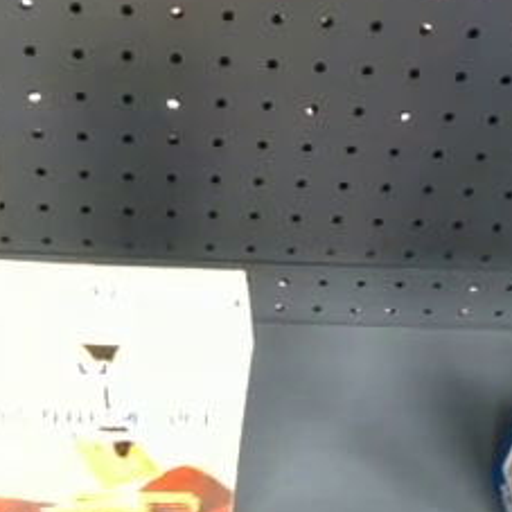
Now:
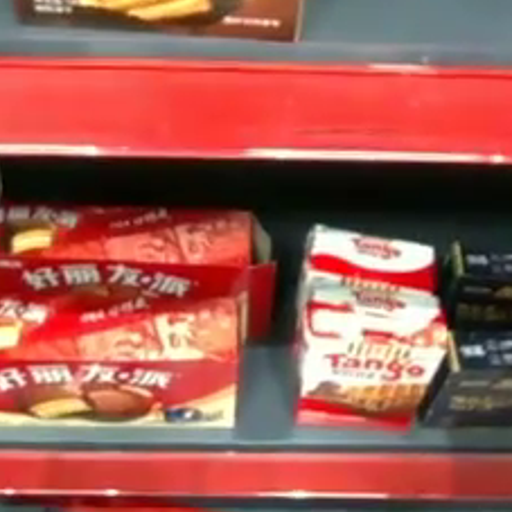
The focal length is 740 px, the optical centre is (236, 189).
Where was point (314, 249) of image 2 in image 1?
out of view
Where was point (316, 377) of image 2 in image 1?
out of view
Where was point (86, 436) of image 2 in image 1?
out of view
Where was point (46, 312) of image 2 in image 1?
out of view
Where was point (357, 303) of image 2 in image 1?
out of view
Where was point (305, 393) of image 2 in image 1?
out of view
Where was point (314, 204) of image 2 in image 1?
out of view
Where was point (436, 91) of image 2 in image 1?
out of view
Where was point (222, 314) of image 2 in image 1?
out of view
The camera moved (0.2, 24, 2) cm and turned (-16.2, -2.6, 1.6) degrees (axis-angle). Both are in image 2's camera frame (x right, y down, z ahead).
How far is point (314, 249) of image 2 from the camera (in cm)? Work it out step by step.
In image 1: out of view, so can't triangulate
Depth by eye ≈ 60.9 cm
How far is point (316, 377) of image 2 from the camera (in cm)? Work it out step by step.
In image 1: out of view, so can't triangulate
Depth by eye ≈ 60.9 cm
